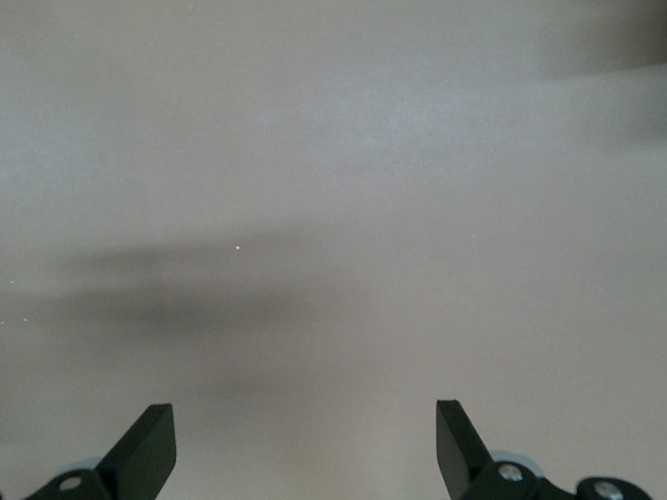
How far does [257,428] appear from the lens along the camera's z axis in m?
0.63

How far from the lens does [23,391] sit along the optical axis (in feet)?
2.05

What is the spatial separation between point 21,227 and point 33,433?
0.986ft

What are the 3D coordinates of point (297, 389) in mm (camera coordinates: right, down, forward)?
(-50, 194, 619)

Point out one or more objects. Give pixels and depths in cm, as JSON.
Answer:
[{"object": "bare brown table covering", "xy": [343, 143], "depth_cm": 56.0}]

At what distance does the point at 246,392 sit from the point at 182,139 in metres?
0.35

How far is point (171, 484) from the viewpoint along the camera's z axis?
64.6cm

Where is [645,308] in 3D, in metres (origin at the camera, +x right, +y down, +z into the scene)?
(0.421, 0.079, 0.593)

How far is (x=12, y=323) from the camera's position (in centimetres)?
60.8

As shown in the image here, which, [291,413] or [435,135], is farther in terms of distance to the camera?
[291,413]

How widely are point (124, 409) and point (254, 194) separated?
0.36 metres

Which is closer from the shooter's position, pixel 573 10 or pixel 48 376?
pixel 573 10

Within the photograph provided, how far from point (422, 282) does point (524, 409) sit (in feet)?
0.78

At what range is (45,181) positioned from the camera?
573 mm

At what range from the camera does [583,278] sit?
587 millimetres

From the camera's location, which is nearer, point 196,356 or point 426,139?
point 426,139

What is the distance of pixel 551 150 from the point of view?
21.96 inches

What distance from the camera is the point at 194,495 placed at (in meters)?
0.65
